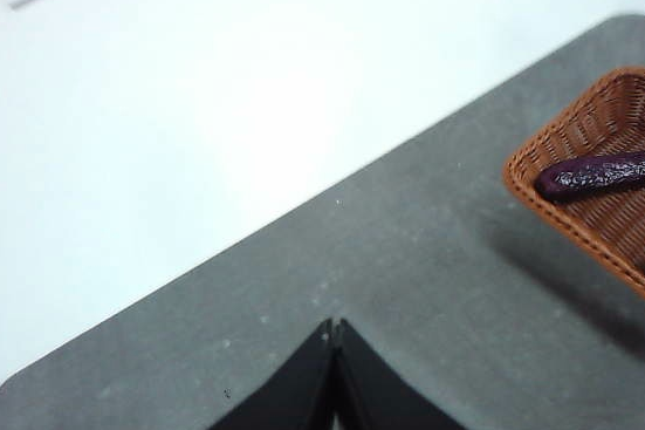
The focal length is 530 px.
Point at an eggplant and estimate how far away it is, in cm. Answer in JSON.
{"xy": [612, 173], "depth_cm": 57.0}
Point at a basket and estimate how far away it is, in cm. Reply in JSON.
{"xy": [630, 111], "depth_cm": 63.1}
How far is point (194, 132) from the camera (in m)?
0.80
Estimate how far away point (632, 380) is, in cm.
56.9
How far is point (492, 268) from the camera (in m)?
0.73
